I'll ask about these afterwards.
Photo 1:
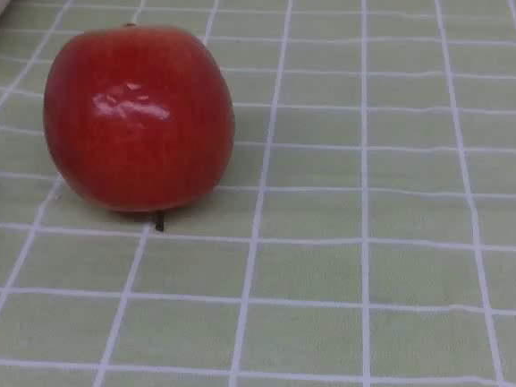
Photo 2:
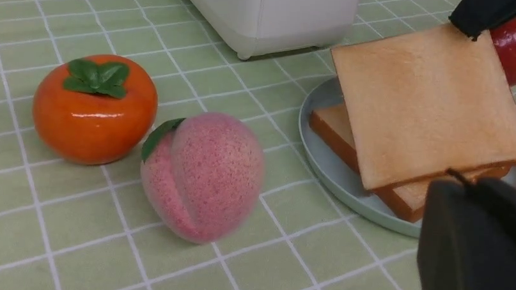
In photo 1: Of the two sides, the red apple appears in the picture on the left.
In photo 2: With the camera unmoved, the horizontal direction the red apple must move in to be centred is left.
